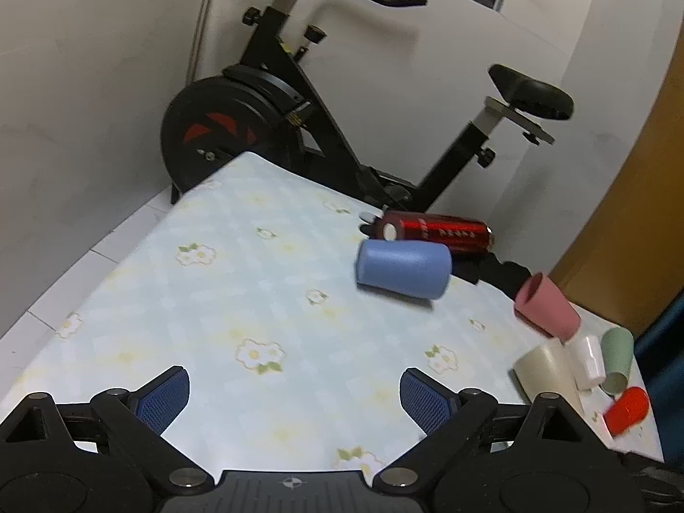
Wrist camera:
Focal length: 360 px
Does the red metal bottle @ column 463, row 236 or the exercise bike @ column 258, row 108 sit farther from the camera?
A. the red metal bottle
B. the exercise bike
B.
Would the blue cup make it through a 30 mm-wide passage?
A. Yes
B. No
B.
Give me the depth of the blue cup.
A. 1459 mm
B. 390 mm
C. 940 mm
D. 605 mm
B.
